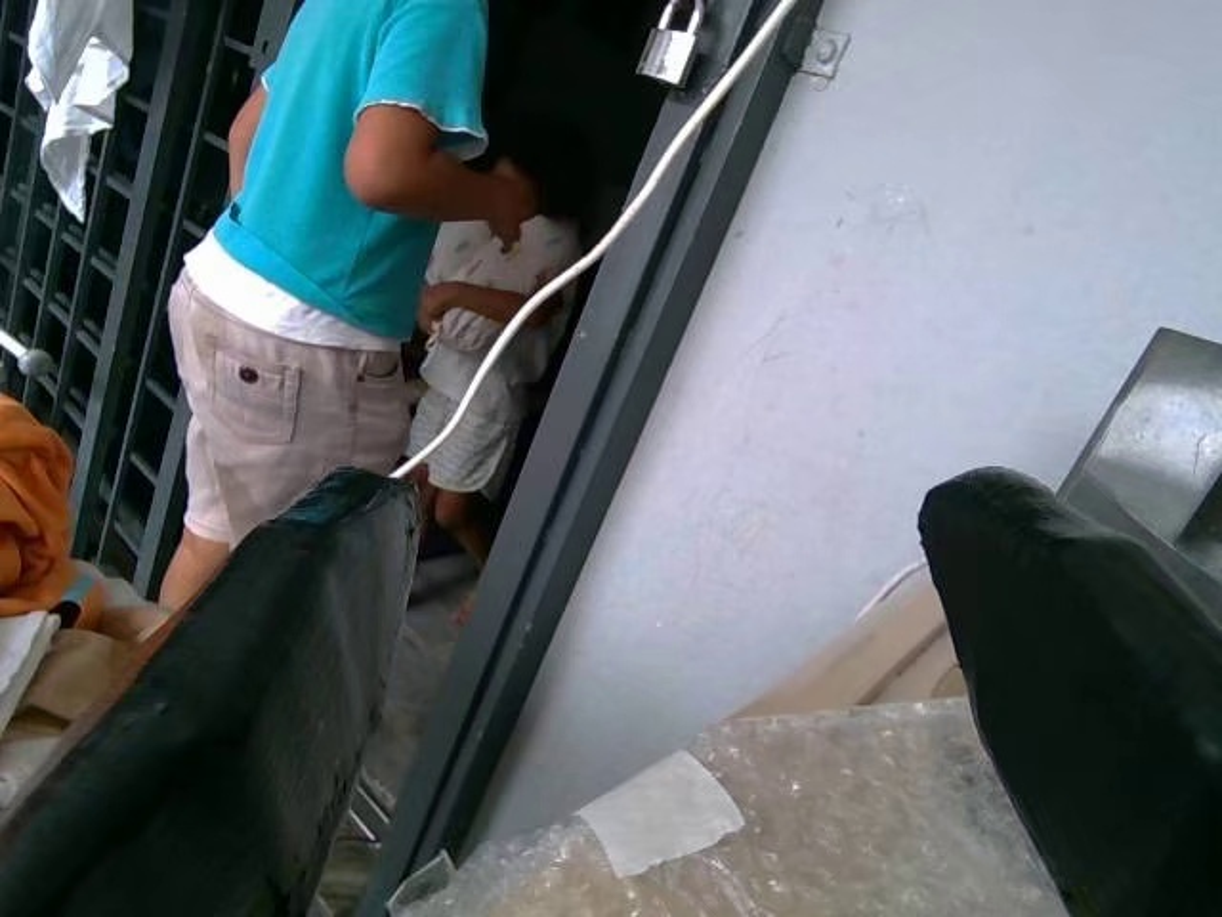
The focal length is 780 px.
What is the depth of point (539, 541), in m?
0.83
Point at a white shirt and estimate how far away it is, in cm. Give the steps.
Pixel: (226, 281)
Endpoints: (187, 254), (351, 349)
Apparent size = √((351 - 187)² + (349 - 254)²) = 190 px
Actual size ≈ 23.2 cm
Distance from the camera = focal length · actual size / apparent size = 780 · 23.2 / 190 = 95.2 cm
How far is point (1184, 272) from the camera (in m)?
0.52
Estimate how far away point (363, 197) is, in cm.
84.8
